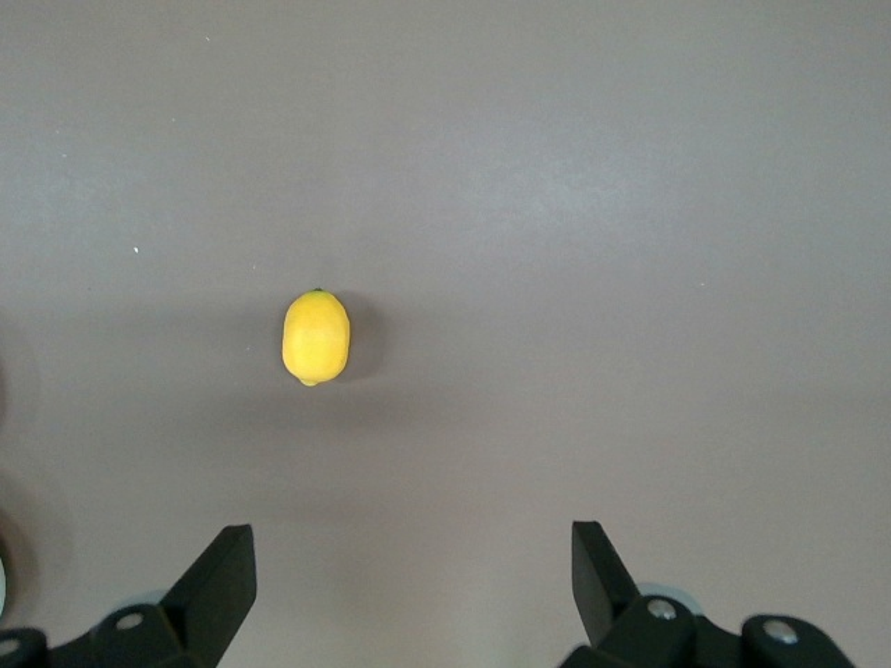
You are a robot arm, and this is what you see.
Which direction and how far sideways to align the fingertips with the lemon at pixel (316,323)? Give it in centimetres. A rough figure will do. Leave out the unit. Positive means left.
10
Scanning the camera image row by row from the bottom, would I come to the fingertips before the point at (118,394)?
yes
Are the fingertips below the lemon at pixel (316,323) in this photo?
yes
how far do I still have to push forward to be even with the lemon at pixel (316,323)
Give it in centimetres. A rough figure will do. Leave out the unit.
33
